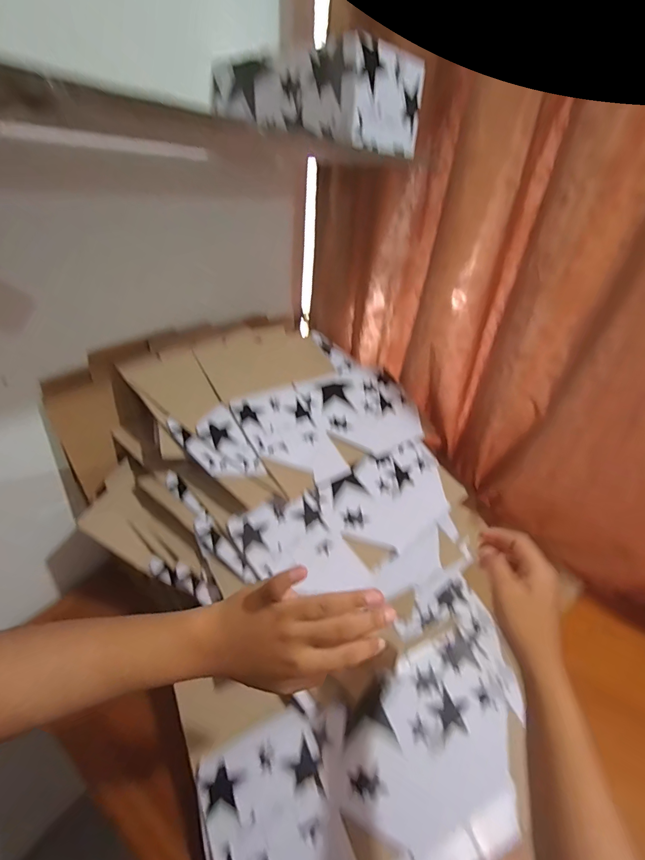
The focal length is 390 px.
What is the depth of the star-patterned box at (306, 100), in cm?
57.5
